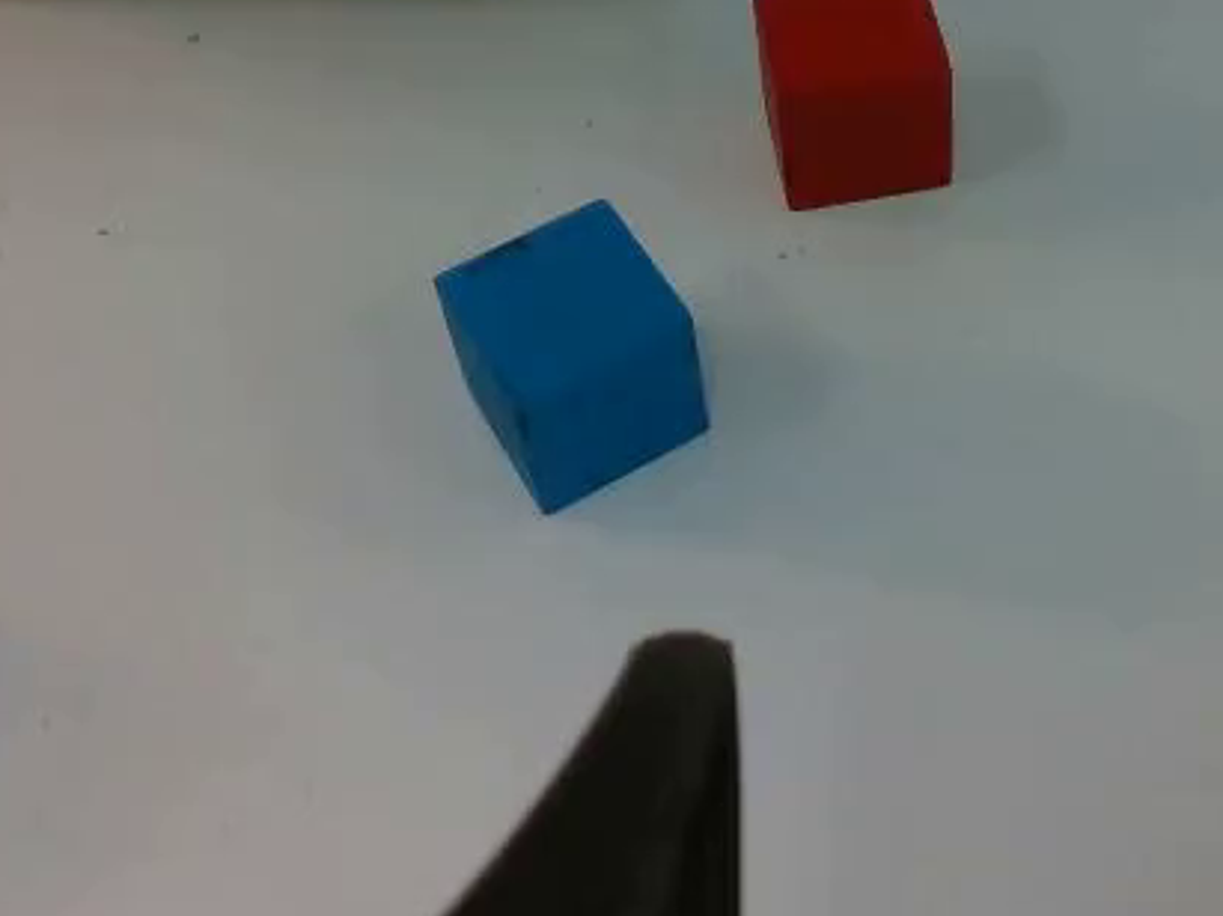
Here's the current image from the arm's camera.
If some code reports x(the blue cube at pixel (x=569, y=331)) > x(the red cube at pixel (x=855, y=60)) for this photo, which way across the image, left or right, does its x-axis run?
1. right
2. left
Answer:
2
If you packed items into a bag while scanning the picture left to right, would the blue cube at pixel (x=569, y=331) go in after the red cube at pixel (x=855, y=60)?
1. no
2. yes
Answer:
1
